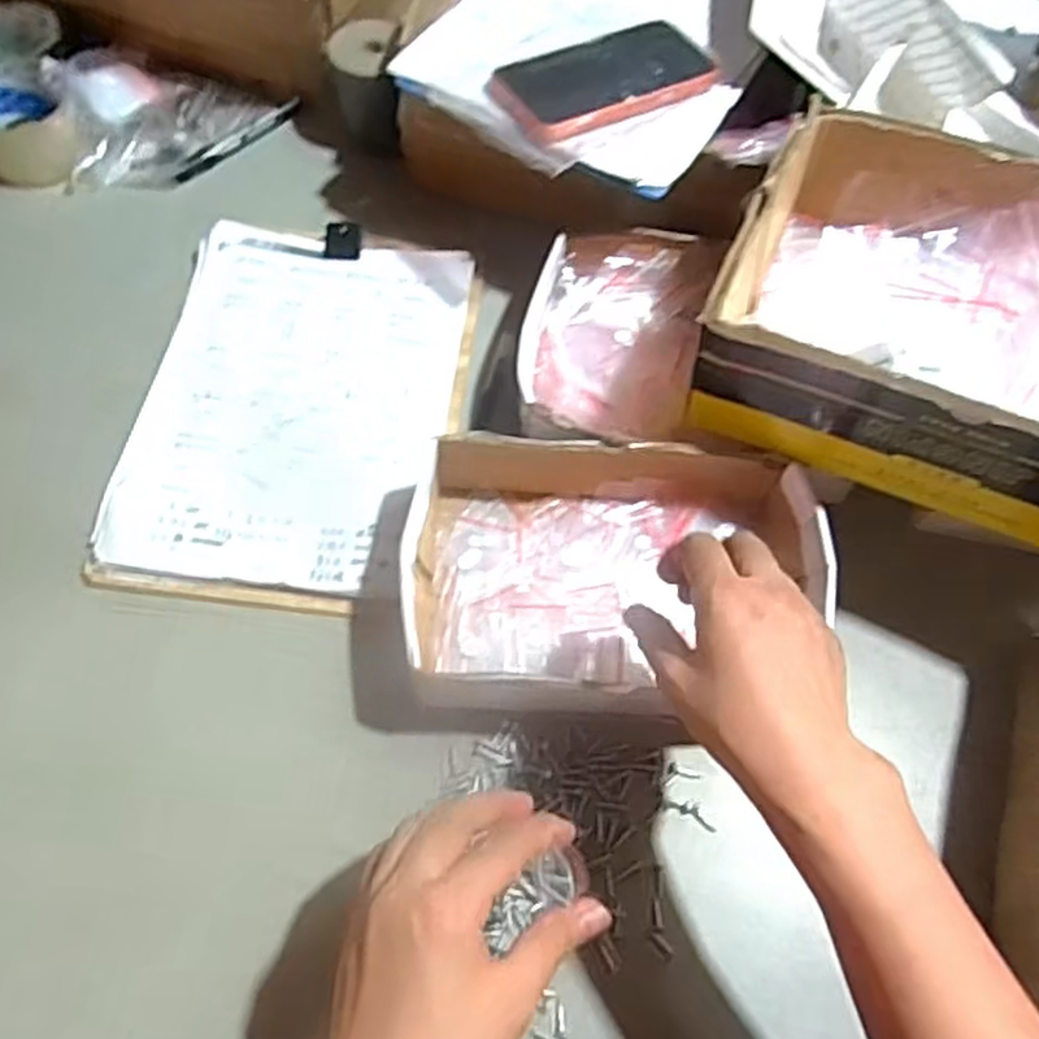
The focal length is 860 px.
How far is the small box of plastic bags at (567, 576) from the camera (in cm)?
53.5
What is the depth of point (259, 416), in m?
0.605
